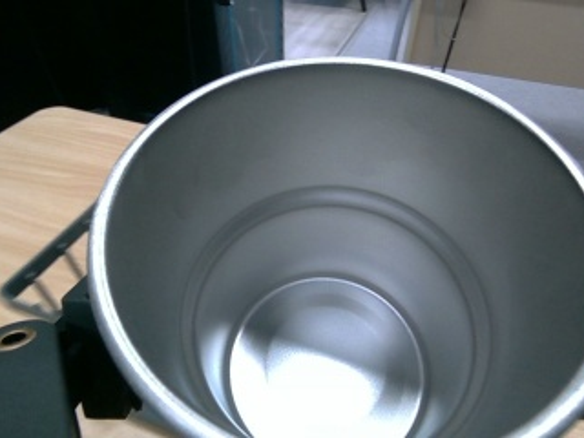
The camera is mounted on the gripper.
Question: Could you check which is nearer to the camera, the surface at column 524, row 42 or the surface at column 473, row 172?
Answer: The surface at column 473, row 172 is in front.

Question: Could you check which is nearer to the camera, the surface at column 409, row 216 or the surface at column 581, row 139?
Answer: The surface at column 409, row 216 is in front.

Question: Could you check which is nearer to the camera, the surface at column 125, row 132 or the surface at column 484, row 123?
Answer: The surface at column 484, row 123 is in front.

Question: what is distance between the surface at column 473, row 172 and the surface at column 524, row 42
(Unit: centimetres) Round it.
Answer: Around 153 cm, point to point.

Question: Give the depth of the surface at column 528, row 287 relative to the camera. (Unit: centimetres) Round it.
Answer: Roughly 7 cm from the viewpoint.

